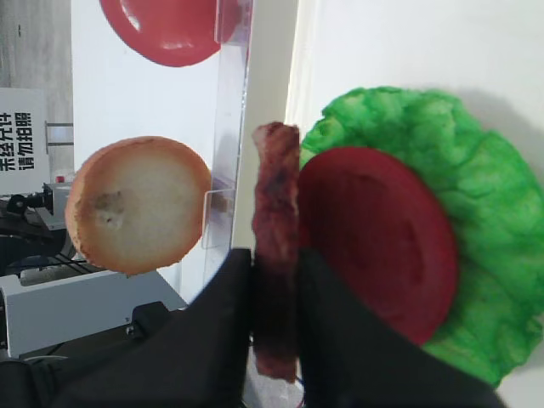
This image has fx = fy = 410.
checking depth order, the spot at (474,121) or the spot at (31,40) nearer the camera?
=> spot at (474,121)
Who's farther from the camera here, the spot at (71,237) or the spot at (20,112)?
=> spot at (20,112)
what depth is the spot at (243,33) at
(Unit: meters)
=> 0.223
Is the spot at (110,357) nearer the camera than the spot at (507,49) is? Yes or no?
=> No.
